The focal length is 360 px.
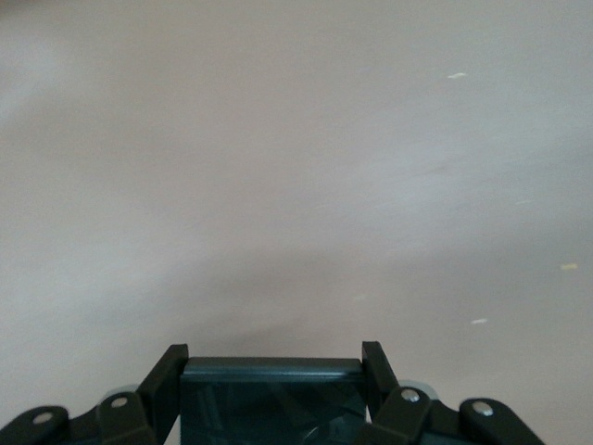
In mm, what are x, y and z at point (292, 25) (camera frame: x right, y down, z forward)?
(-5, -163, 293)

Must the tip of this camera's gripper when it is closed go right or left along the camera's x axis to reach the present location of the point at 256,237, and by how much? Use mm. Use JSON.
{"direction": "left", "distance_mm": 24}

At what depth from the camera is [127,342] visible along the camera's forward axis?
0.998ft

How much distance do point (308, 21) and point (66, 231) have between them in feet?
0.891

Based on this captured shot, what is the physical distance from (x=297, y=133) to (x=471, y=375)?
9.33 inches

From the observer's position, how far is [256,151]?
0.295 m

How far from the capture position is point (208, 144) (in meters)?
0.299

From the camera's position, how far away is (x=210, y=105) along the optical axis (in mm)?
298

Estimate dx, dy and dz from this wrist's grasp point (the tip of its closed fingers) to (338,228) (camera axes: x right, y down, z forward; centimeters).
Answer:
(4.3, -5.6, 12.6)

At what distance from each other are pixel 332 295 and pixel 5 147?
0.312 m

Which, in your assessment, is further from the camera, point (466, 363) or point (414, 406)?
point (466, 363)

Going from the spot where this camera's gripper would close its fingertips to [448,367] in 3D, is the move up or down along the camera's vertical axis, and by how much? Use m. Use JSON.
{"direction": "down", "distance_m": 0.054}

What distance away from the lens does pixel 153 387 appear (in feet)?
0.388

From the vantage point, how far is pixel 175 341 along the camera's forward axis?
301 millimetres

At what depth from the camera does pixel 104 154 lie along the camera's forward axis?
306 millimetres

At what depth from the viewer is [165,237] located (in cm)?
30.1

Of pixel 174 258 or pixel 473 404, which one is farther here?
pixel 174 258

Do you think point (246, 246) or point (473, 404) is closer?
point (473, 404)

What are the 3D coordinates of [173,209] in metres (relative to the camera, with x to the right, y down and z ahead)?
(-0.105, -0.012, 0.301)

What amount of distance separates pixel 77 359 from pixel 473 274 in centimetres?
34.0

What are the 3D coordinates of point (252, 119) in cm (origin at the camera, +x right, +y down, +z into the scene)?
(-3.8, -8.6, 29.6)

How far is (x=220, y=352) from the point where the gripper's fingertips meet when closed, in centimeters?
15.2

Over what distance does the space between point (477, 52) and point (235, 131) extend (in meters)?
0.203

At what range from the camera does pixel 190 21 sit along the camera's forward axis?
0.299 metres

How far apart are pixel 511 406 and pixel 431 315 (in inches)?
3.68
